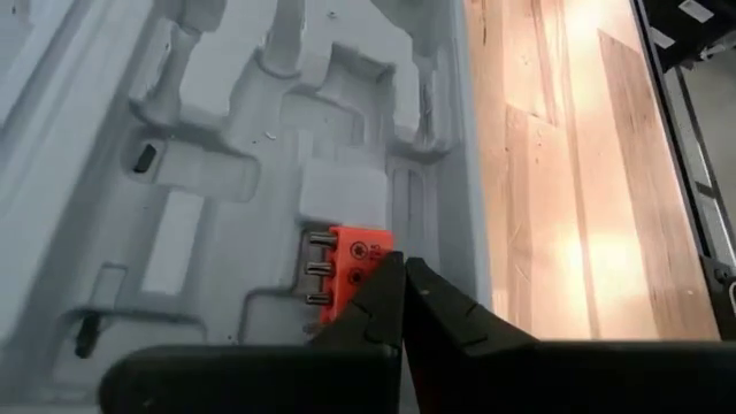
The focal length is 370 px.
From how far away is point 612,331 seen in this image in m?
0.164

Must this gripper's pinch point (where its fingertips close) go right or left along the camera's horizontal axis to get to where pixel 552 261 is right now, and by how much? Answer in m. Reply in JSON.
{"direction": "right", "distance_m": 0.072}

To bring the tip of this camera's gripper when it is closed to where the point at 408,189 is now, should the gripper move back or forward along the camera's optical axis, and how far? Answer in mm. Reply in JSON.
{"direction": "forward", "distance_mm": 31}

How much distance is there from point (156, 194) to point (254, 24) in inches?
2.63

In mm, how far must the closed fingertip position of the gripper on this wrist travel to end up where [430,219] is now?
36

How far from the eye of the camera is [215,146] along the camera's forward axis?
11.3cm

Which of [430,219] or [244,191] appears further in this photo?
[430,219]

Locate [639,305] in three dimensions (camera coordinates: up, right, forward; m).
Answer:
(-0.046, 0.129, 0.177)

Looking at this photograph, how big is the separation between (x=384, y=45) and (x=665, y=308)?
0.608ft

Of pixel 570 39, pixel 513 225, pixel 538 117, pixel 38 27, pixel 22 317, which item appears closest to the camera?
pixel 22 317

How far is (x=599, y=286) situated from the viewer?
172 mm

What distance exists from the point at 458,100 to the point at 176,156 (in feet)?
0.344

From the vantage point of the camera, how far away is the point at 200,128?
4.32 inches

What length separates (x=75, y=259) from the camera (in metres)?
0.089

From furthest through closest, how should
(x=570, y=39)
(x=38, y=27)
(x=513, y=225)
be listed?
(x=570, y=39), (x=513, y=225), (x=38, y=27)

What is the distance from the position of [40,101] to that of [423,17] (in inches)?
5.94

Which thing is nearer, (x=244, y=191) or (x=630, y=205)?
(x=244, y=191)

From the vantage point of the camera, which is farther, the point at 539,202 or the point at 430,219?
the point at 539,202

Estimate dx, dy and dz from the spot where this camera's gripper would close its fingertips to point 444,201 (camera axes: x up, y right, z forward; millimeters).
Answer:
(22, 18, 31)

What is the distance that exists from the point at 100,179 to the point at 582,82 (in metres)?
0.262

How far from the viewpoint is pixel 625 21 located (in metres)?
0.302

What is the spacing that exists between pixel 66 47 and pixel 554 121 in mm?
219

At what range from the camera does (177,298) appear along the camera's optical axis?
9.4 centimetres

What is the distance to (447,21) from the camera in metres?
0.167

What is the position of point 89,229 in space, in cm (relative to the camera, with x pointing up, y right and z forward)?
(-0.5, -7.1, 9.3)

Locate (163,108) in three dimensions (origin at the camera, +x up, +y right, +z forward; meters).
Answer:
(0.030, -0.061, 0.110)

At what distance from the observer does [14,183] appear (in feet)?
0.290
